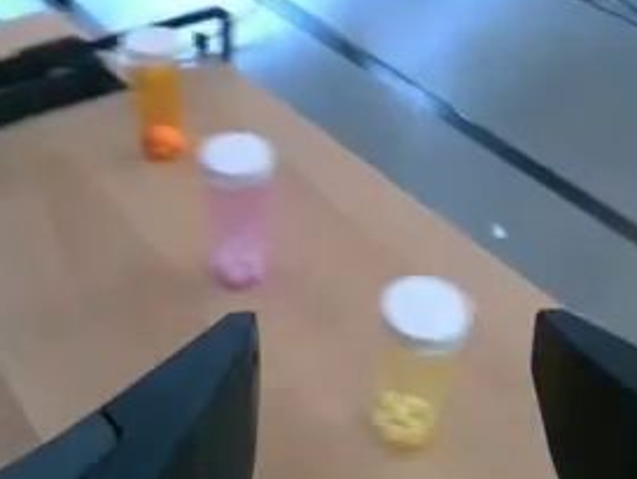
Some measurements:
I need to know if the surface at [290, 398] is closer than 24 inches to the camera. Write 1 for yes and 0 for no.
1
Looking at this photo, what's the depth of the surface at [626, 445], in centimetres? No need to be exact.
It's about 8 centimetres away.
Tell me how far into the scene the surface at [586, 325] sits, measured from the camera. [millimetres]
Its depth is about 99 millimetres.
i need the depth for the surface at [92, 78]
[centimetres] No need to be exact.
It's about 67 centimetres away.
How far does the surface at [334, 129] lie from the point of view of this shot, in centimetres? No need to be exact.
I'd say 216 centimetres.
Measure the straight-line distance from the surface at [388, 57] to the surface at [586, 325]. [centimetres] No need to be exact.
It's about 247 centimetres.
